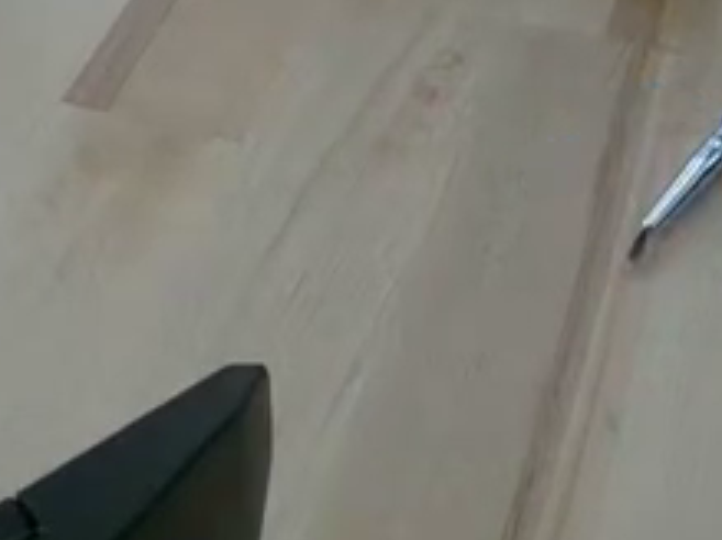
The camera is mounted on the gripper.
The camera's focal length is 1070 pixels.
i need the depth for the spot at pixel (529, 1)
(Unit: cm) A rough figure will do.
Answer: ~23cm
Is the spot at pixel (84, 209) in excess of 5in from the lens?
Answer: yep
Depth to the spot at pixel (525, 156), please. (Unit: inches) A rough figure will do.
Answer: ~8in
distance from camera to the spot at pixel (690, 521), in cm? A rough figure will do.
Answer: ~16cm
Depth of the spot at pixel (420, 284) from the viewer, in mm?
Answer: ~192mm
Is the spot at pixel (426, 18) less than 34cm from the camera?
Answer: yep
